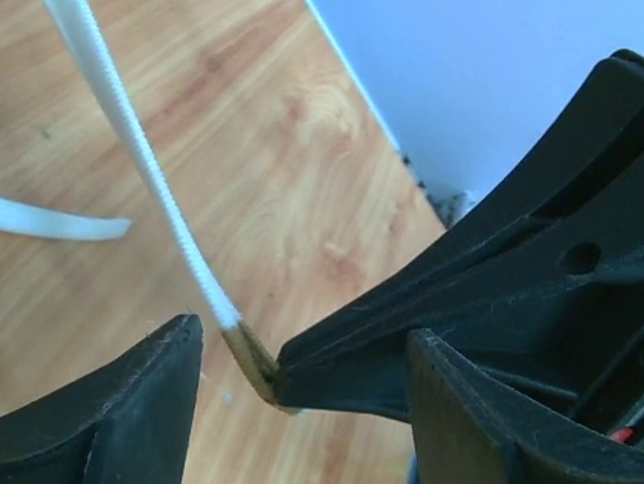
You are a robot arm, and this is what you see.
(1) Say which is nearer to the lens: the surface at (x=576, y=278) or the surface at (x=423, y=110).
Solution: The surface at (x=576, y=278)
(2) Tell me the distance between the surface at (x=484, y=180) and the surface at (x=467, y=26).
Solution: Roughly 15.5 cm
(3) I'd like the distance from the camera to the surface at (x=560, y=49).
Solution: Roughly 50.7 cm
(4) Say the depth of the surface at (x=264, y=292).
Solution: Roughly 31.0 cm
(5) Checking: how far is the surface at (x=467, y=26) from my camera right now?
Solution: Roughly 51.5 cm
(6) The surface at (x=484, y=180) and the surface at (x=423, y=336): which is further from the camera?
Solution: The surface at (x=484, y=180)
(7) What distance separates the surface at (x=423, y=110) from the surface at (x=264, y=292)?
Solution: Roughly 32.8 cm
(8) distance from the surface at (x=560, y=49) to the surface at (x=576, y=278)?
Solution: Roughly 42.9 cm
